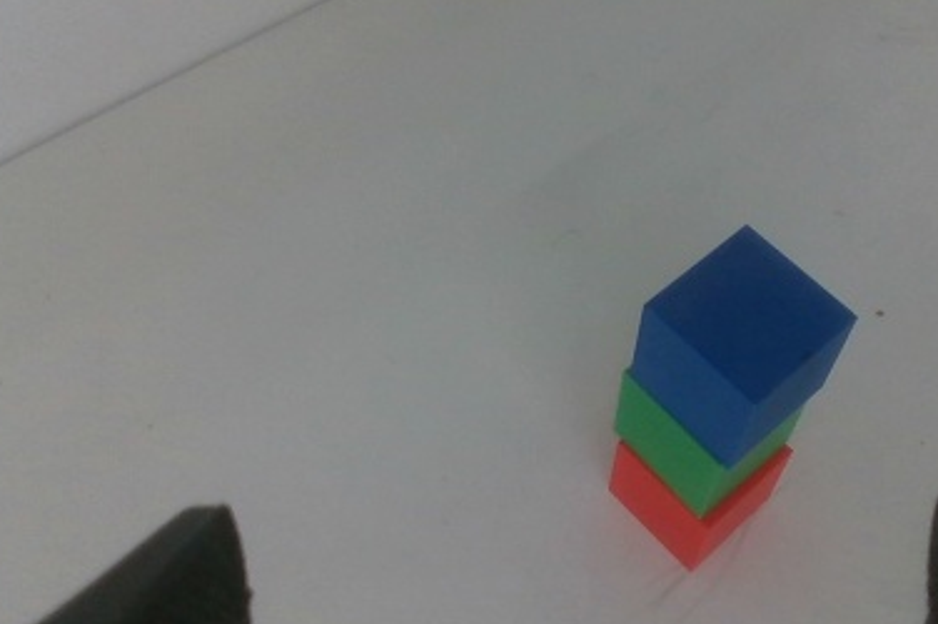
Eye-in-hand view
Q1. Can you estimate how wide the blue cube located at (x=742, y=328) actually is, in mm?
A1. 68 millimetres

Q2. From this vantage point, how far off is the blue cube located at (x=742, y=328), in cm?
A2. 36.1 centimetres

